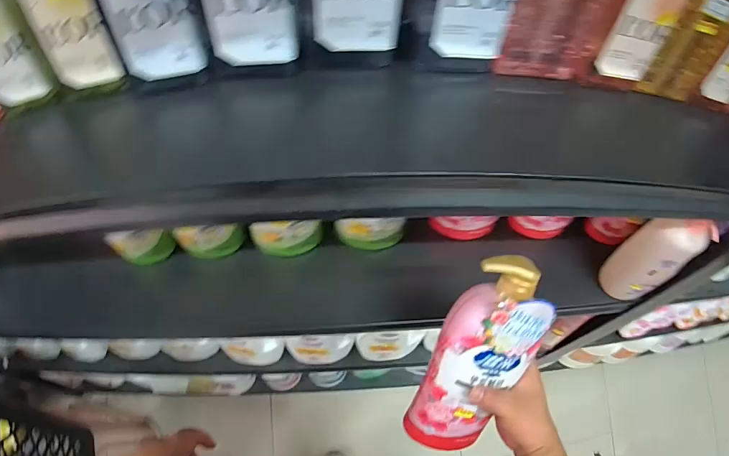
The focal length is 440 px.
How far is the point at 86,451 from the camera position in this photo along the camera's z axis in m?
0.702

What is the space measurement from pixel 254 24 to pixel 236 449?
3.972 feet

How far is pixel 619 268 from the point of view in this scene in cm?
56.4

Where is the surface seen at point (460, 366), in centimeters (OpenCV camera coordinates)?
(9.5, 13.4, 41.3)

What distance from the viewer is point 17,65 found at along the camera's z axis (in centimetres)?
26.2

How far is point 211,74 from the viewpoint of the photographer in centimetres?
32.0

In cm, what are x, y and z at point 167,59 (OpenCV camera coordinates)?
(-14.6, -13.0, 29.2)

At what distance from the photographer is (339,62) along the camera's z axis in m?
0.331

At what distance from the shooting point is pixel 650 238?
49.2cm

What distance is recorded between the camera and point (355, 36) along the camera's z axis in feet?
1.000

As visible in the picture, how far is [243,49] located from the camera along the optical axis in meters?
0.300

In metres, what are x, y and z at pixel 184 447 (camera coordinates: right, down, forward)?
(-0.172, 0.203, 0.356)

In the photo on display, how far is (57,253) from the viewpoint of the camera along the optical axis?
0.563 meters

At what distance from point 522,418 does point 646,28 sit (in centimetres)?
38.9

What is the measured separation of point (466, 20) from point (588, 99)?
5.62 inches
